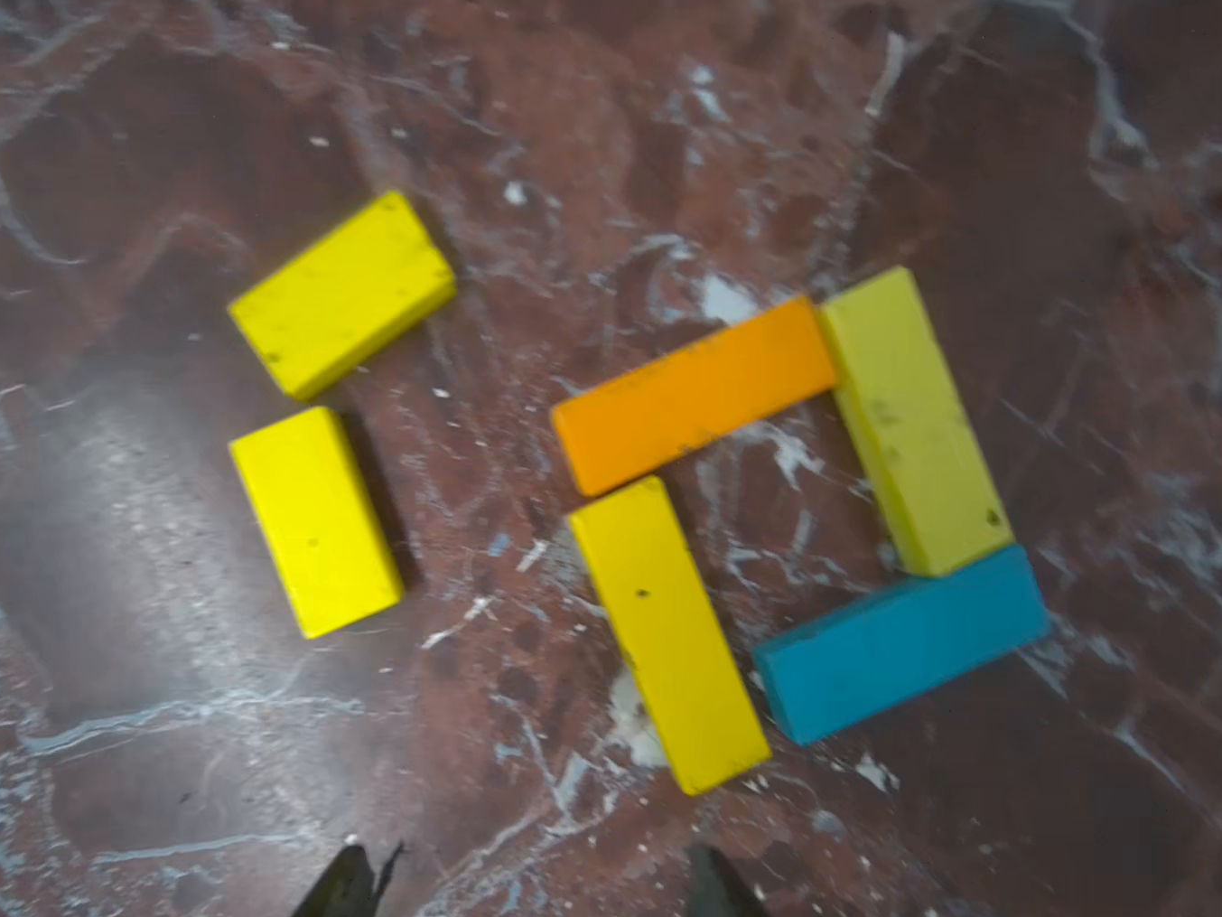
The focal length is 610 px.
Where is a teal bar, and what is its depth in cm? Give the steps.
Pixel: (903, 640)
Opposite edges: (767, 701), (1036, 582)
Size in the image = √((1036 - 767)² + (701 - 582)²) = 294 px
True size ≈ 9.4 cm
Depth = focal length × true size / size in the image = 610 × 9.4 / 294 = 19.5 cm
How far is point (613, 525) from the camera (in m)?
0.188
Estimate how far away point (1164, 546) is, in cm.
21.4
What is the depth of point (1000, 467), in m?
0.211
